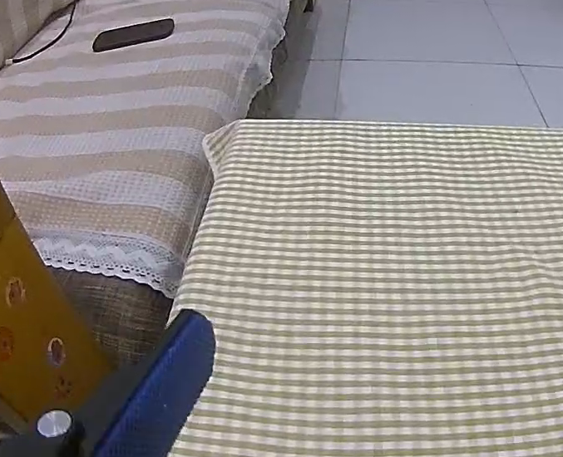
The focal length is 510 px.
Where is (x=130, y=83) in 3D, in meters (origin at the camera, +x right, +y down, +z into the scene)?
(-0.255, -0.223, 0.788)

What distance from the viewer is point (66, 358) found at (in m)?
0.388

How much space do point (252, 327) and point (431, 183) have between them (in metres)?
0.218

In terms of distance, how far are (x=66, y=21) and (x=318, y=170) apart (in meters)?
0.906

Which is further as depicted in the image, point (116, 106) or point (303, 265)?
point (116, 106)

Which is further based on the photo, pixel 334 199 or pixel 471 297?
pixel 334 199

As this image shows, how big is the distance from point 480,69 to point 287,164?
4.075 feet

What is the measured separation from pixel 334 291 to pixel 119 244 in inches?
10.14

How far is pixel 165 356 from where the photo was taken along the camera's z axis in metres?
0.099

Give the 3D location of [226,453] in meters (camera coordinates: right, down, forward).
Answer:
(-0.042, 0.142, 0.306)

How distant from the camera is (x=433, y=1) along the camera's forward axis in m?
1.927

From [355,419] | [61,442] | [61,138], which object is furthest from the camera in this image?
[61,138]

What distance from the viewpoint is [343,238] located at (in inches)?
16.87

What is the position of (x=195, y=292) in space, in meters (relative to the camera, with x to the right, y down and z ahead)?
(-0.070, 0.050, 0.403)

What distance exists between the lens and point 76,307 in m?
0.488

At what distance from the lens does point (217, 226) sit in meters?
0.453

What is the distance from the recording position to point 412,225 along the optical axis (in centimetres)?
42.9

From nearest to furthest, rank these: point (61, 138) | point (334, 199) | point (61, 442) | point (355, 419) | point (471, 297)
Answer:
point (61, 442)
point (355, 419)
point (471, 297)
point (334, 199)
point (61, 138)

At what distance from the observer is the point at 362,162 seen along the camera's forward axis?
0.496 metres

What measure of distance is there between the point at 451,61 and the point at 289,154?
1.235 metres

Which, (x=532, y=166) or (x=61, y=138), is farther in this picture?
(x=61, y=138)

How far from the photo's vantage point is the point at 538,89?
54.15 inches

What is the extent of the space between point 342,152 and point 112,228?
26.5 centimetres
